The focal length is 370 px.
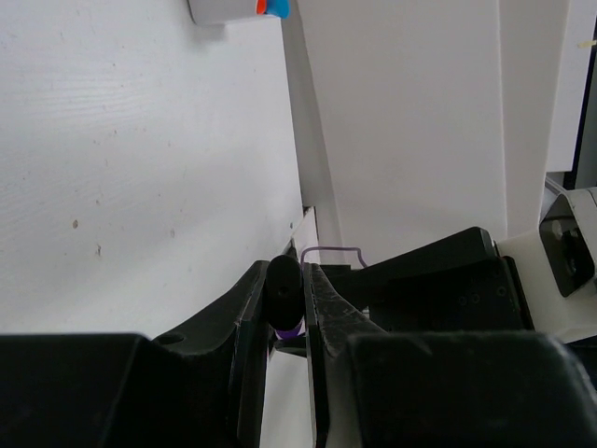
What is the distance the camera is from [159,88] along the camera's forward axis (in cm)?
33.0

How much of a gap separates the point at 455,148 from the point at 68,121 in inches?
31.60

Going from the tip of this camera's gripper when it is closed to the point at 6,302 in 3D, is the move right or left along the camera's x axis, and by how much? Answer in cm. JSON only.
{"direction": "left", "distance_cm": 15.5}

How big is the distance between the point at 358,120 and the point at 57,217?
69.7cm

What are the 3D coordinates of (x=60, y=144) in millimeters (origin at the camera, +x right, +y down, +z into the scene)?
(-153, -54, 230)

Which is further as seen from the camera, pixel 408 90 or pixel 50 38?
pixel 408 90

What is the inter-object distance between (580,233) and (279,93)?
58.9cm

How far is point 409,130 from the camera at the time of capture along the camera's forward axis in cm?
82.6

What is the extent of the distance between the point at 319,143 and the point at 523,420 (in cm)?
84.2

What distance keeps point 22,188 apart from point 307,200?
28.30 inches

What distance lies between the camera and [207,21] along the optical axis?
0.384 meters

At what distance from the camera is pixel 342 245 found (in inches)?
37.29

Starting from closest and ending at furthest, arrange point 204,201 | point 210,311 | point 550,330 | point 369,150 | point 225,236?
point 210,311
point 550,330
point 204,201
point 225,236
point 369,150

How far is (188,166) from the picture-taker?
374 millimetres

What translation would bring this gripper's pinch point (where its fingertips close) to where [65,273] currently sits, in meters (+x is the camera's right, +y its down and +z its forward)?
(-0.146, 0.013, 0.084)

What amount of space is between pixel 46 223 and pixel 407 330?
9.11 inches

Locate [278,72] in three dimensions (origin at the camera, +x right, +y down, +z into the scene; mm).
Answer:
(-41, -284, 660)

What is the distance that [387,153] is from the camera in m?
0.849

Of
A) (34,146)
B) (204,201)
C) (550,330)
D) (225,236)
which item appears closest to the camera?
(550,330)

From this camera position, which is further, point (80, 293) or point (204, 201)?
point (204, 201)

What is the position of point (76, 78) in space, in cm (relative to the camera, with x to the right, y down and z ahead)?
(-15.1, -10.1, 24.3)

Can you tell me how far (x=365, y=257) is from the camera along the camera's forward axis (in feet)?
3.148

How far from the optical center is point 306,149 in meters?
0.851

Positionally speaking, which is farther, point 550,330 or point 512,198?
point 512,198

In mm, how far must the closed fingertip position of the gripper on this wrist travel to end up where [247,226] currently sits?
375

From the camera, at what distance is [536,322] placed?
183 millimetres

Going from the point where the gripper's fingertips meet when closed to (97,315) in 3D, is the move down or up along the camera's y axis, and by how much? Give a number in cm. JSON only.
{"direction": "down", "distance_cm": 4.5}
